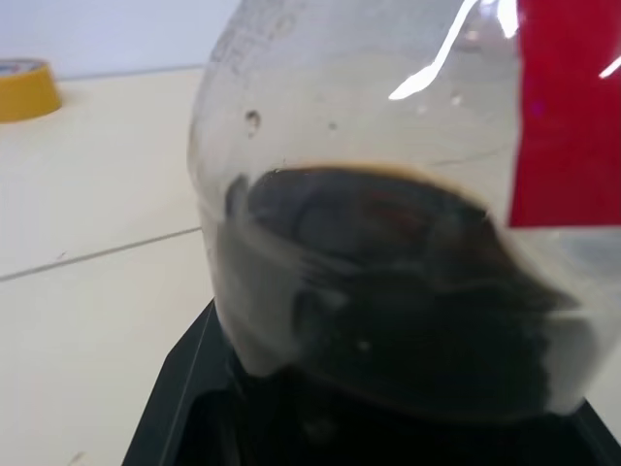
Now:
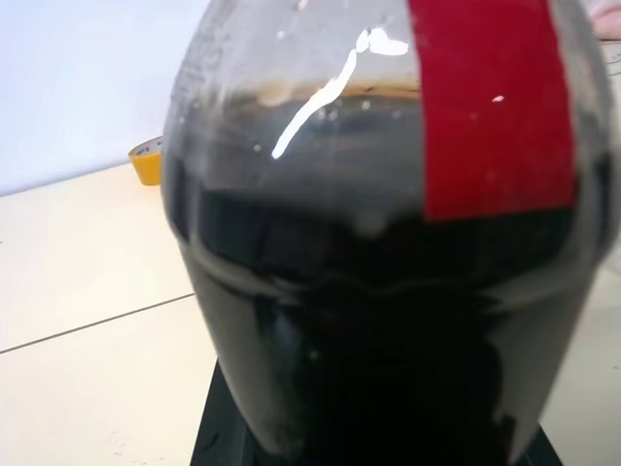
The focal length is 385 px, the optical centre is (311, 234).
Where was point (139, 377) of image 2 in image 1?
out of view
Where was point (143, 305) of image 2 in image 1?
out of view
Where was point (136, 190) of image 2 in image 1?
out of view
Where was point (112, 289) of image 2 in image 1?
out of view
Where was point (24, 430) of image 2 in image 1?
out of view
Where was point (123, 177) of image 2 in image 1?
out of view
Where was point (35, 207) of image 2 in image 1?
out of view
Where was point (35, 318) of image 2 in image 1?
out of view
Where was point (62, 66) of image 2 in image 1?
out of view
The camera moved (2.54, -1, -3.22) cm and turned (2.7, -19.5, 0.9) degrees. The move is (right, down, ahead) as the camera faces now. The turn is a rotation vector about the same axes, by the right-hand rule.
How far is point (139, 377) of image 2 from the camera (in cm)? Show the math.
Match in image 1: out of view, so can't triangulate
Estimated depth: about 19.2 cm
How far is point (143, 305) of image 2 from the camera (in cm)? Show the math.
Match in image 1: out of view, so can't triangulate
Estimated depth: about 24.1 cm
